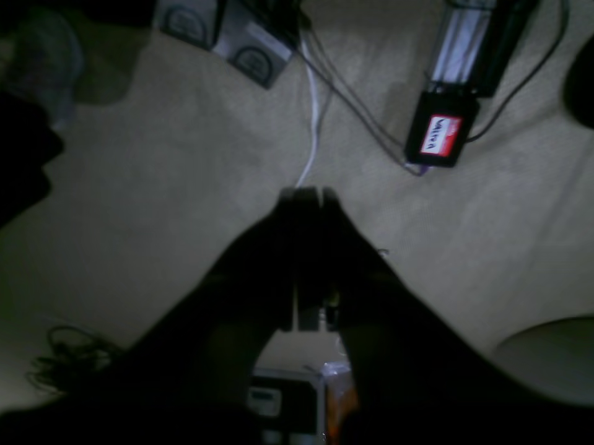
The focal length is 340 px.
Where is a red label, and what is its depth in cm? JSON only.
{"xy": [443, 134], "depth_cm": 57.8}
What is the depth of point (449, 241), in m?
0.785
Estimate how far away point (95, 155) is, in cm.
67.4
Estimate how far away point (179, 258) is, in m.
0.843
